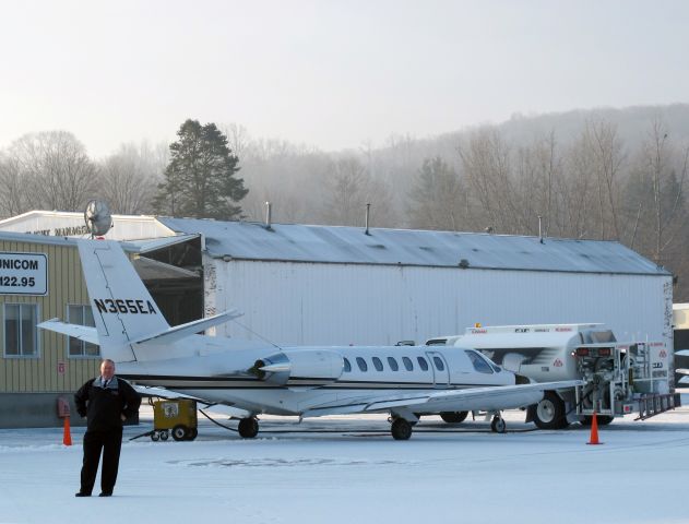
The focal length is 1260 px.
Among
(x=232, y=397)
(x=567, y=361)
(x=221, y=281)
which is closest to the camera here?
(x=232, y=397)

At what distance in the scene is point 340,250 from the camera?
165 ft

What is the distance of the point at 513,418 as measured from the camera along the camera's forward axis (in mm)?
40125

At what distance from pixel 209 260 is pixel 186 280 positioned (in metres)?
2.56

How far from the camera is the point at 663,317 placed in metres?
58.7

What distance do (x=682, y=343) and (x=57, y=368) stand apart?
4356 cm

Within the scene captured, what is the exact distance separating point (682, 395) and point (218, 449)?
32.6m

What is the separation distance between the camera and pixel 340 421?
134 feet

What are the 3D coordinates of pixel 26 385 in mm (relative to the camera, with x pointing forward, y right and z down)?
(35219, -8911, 3475)

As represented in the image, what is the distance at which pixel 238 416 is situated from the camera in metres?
30.8

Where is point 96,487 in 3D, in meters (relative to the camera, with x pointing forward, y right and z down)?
(17.88, -3.53, 3.21)

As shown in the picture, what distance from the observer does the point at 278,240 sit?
163 ft

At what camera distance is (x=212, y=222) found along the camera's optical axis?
1955 inches

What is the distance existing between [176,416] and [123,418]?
13.5 m

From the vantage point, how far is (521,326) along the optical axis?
36312 millimetres

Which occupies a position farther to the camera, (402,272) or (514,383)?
(402,272)

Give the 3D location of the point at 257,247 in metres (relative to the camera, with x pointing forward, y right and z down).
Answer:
(47.81, -3.33, -0.56)

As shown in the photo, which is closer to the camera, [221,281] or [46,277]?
[46,277]

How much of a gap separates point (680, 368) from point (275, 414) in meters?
40.8

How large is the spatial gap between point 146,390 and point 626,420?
1433 cm

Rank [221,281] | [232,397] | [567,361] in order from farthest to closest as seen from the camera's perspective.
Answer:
[221,281]
[567,361]
[232,397]

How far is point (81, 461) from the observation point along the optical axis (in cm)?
2317
